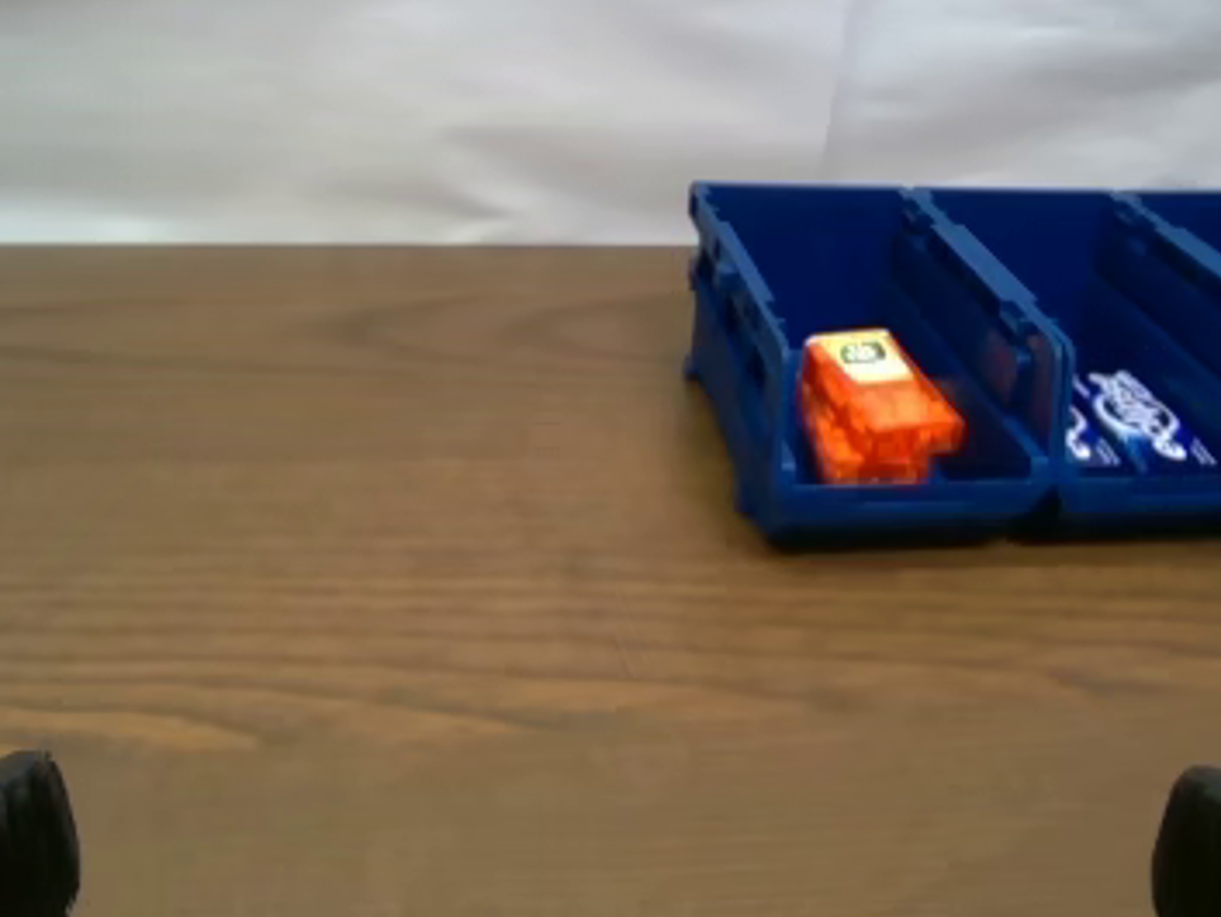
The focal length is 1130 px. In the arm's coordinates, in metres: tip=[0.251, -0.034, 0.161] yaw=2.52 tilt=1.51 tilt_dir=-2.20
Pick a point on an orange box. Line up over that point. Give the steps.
Orange box: at (880, 416)
Where the gripper would land: below the picture
Error right in the picture ~ 0.093 m
Error up in the picture ~ 0.284 m
Picture right, in the arm's axes = (cos(yaw), sin(yaw)) = (cos(2.52), sin(2.52)) = (-0.813, 0.582)
Picture up, in the arm's axes = (-sin(yaw), cos(yaw)) = (-0.582, -0.813)
Move = error right * picture right + error up * picture up = 0.093 * (-0.813, 0.582) + 0.284 * (-0.582, -0.813) = (-0.241, -0.177) m
Goal = tip + move = (0.251, -0.034) + (-0.241, -0.177) = (0.010, -0.211) m
Length of the move = sqrt((-0.241)**2 + (-0.177)**2) = 0.299 m
Lined up before the move (within 0.02 m)? 0.299 >= 0.02, so no
